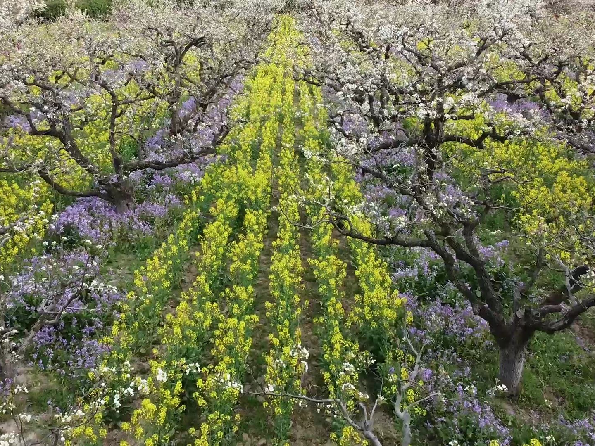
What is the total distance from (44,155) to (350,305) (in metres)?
9.89

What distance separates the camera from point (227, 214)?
11.7 m

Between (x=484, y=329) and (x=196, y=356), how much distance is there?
226 inches

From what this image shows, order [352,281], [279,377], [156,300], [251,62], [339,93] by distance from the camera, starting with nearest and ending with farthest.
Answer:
[279,377]
[156,300]
[352,281]
[339,93]
[251,62]

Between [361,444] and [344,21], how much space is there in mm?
22271

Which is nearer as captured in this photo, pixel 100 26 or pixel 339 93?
pixel 339 93

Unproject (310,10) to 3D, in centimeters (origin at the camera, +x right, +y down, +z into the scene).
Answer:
(100, -1695, 3416)

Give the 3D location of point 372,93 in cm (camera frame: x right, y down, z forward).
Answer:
(235, -405, 1335)

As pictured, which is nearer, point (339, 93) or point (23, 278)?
point (23, 278)

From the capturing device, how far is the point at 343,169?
14739 millimetres

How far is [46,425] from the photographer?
6.20 metres

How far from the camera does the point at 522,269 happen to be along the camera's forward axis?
10.9 meters

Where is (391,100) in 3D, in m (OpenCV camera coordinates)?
(3.28, -4.26, 14.95)

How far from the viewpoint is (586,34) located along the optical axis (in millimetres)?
20750

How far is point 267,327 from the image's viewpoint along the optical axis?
30.2 feet

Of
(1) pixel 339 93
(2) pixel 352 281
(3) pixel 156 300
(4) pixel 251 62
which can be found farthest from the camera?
(4) pixel 251 62

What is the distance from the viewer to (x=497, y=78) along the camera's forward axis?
18583 millimetres

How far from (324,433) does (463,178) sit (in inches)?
414

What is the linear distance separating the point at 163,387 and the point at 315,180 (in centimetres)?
860

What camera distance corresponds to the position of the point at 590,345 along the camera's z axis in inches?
350

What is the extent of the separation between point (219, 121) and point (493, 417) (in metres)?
12.7

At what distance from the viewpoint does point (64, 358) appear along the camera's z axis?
749 centimetres

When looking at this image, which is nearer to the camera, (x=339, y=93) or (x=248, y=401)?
(x=248, y=401)
